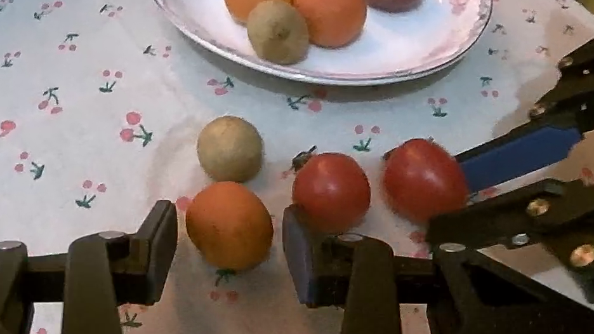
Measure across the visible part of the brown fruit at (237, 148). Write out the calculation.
Actual size ≈ 2.5 cm
Edges: (196, 147), (263, 150)
Size in the image = √((263 - 196)² + (150 - 147)²) = 67 px
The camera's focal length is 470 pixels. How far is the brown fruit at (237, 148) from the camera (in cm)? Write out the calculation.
Depth = focal length · actual size / size in the image = 470 · 2.5 / 67 = 17.5 cm
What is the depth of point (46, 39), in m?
0.239
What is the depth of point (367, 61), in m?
0.216
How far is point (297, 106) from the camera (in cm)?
20.7
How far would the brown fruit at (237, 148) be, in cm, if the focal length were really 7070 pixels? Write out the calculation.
Depth = focal length · actual size / size in the image = 7070 · 2.5 / 67 = 263.8 cm
